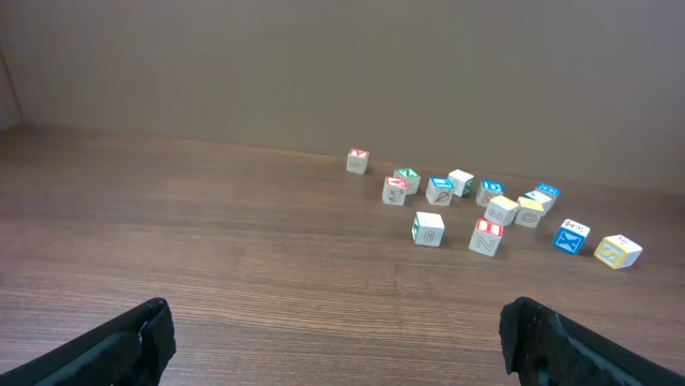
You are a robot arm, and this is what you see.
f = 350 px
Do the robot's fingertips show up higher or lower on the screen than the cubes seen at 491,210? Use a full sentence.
In the camera image, the robot's fingertips appear lower than the cubes seen at 491,210.
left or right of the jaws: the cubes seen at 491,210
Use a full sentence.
The side of the gripper that the cubes seen at 491,210 is on is the right.
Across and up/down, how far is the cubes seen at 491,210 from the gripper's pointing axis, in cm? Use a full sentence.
It's 20.7 cm to the right and 16.3 cm down in the gripper's frame.
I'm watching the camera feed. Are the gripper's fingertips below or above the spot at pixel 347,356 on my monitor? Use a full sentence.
The gripper's fingertips appear above the spot at pixel 347,356 in the frame.
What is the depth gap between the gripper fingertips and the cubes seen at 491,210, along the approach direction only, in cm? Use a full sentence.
Moving straight along its axis, the tool tip reaches the level of the cubes seen at 491,210 after 35.6 cm.
